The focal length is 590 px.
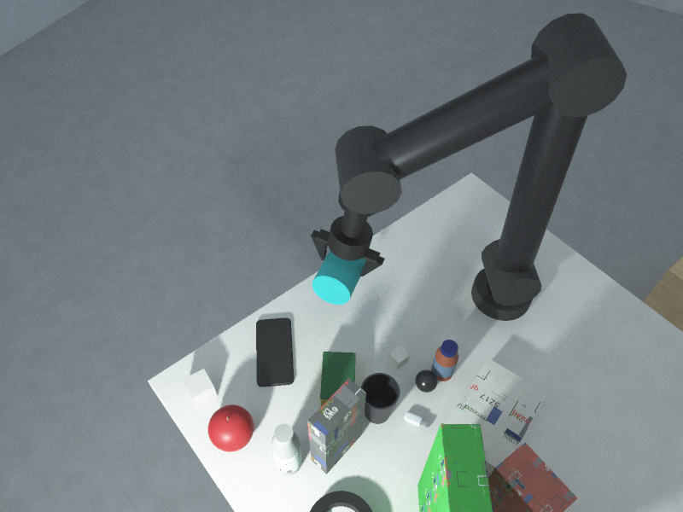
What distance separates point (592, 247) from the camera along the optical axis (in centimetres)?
233.4

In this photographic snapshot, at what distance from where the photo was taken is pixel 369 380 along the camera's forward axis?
104.5 centimetres

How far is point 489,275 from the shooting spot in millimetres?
1167

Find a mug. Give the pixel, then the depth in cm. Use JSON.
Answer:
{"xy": [337, 279], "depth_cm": 105.7}

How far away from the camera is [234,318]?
212.1 cm

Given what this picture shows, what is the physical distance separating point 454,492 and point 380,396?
36.1 cm

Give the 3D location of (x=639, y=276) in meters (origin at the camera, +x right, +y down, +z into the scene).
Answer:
(1.133, 0.076, 2.253)

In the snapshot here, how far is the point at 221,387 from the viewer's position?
1.121 m

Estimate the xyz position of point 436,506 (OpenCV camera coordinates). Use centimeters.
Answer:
(13.2, 34.6, 82.0)

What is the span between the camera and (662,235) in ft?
7.801

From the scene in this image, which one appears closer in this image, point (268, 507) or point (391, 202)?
point (391, 202)

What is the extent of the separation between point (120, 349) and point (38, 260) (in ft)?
1.803

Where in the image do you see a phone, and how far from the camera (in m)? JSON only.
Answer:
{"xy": [274, 352], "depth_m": 1.158}

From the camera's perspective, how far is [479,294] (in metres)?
1.213

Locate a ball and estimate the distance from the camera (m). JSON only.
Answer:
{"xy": [426, 381], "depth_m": 1.090}

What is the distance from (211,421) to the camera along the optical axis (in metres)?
1.019

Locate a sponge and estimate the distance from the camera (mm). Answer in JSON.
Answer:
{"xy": [335, 372], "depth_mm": 1103}

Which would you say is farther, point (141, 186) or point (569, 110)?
point (141, 186)

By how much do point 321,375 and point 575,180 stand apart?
72.86 inches

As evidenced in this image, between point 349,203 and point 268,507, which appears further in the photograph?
point 268,507

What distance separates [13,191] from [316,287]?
1953mm
